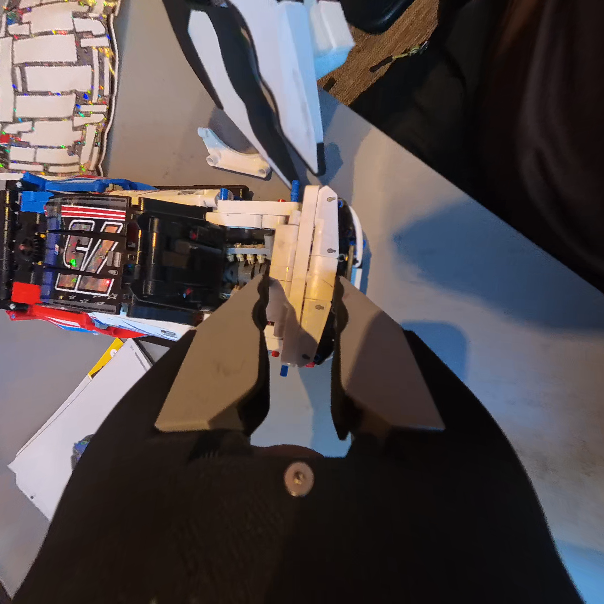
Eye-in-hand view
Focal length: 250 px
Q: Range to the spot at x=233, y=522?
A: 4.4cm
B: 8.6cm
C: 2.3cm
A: A
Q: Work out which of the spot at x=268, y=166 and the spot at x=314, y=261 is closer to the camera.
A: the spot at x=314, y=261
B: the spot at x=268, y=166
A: A
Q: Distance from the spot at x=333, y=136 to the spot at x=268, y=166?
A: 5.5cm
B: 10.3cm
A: A
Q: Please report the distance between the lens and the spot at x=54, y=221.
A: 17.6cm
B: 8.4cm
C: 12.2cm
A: A
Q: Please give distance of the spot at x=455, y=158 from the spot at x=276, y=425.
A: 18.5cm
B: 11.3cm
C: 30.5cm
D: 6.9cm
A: C
